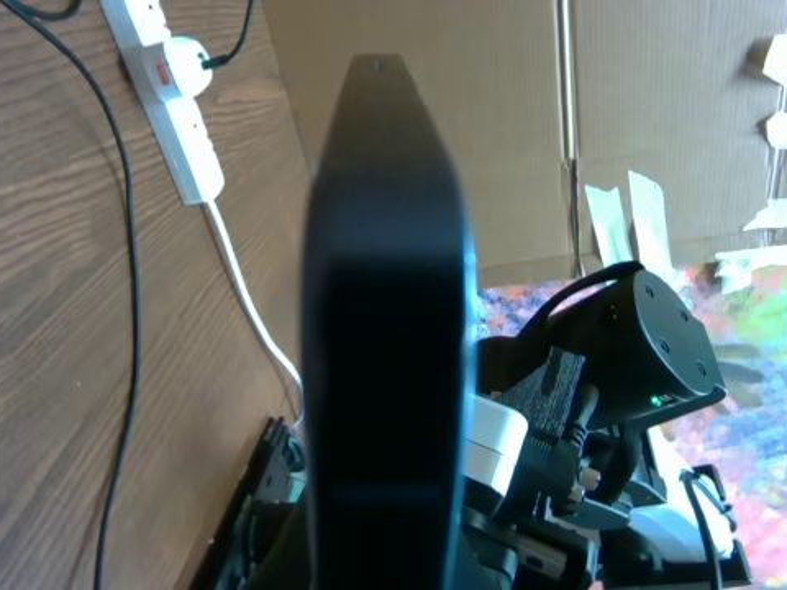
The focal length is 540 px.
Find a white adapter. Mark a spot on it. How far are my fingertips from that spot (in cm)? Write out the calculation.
Where the fingertips would meet: at (379, 485), depth ≈ 9.5 cm
White adapter: at (163, 56), depth ≈ 45.4 cm
Ahead = object depth − fingertip depth = 45.4 − 9.5 = 35.9 cm
Right of the fingertips ≈ -18.9 cm
Down from the fingertips ≈ -24.0 cm
Distance = √(ahead² + right² + down²) = √(35.9² + (-18.9)² + (-24.0)²) = 47.1 cm
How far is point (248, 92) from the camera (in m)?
0.71
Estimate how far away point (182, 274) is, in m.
0.52
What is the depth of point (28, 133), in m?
0.36
